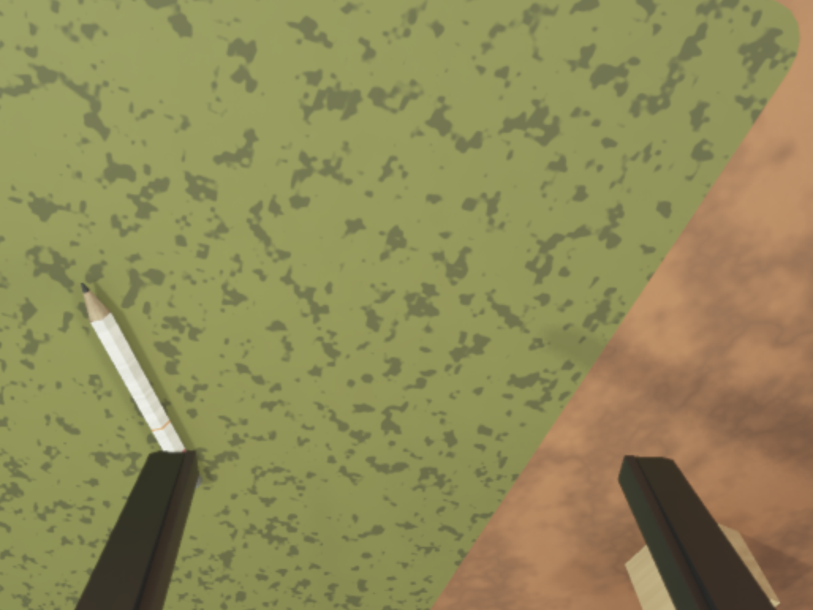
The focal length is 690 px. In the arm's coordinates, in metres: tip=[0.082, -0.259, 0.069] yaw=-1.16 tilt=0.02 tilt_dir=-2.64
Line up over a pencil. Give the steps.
Pencil: at (132, 373)
Spot straight below the gripper: (384, 208)
Offset right in the picture ≈ -0.089 m
Offset up in the picture ≈ -0.062 m
Picture right, in the arm's axes = (cos(yaw), sin(yaw)) = (cos(-1.16), sin(-1.16)) = (0.399, -0.917)
Picture up, in the arm's axes = (-sin(yaw), cos(yaw)) = (0.917, 0.399)
Move = offset right × picture right + offset up × picture up = -0.089 × (0.399, -0.917) + (-0.062) × (0.917, 0.399) = (-0.092, 0.057) m
Goal = tip + move = (0.082, -0.259) + (-0.092, 0.057) = (-0.010, -0.202) m
Length of the move = √((-0.092)² + 0.057²) = 0.108 m
Lined up before the move (within 0.02 m)? 0.108 ≥ 0.02, so no
